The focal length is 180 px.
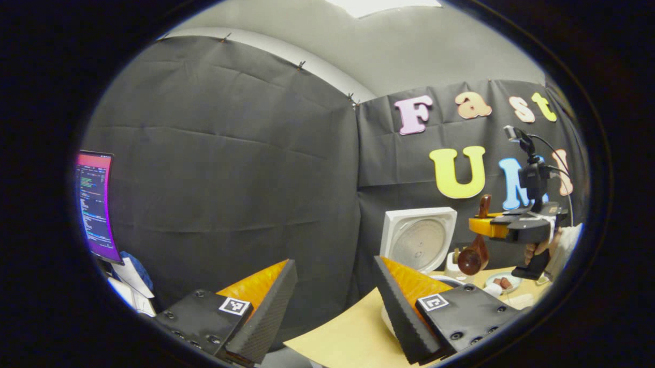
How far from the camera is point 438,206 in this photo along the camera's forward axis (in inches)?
32.97

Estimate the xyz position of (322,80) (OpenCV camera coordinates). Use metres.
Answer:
(-0.043, -0.907, 1.101)

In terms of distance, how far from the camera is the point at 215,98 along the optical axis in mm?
516

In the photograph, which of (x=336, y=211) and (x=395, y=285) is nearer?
(x=395, y=285)

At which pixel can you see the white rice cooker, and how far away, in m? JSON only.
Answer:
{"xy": [417, 240], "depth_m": 0.443}

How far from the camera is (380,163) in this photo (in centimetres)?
117.4

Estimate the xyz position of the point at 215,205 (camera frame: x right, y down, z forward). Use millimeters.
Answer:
(-422, 92, 542)

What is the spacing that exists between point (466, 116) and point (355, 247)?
4.283 ft

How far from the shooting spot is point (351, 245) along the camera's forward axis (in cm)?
114.6

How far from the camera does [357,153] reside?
132.5 centimetres

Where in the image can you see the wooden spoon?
(471, 256)

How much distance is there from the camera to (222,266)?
521 millimetres

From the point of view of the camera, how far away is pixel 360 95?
9.044ft

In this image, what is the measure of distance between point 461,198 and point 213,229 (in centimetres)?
120.8

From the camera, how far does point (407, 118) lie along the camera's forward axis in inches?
42.10

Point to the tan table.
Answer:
[350, 339]

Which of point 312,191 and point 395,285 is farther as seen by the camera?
point 312,191

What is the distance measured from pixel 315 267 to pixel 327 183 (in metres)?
0.590

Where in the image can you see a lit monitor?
(95, 205)

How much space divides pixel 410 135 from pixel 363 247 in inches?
37.94

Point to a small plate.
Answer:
[503,282]
